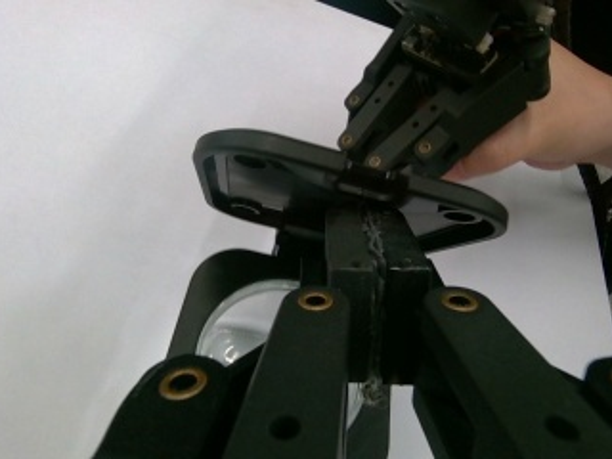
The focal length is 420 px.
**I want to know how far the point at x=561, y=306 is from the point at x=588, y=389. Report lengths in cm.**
25.7cm

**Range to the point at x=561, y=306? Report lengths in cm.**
27.5cm

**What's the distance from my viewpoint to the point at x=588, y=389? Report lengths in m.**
0.057m

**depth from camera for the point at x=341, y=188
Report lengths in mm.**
107mm

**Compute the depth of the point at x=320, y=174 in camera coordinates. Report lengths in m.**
0.100m

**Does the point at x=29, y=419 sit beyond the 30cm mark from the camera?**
no

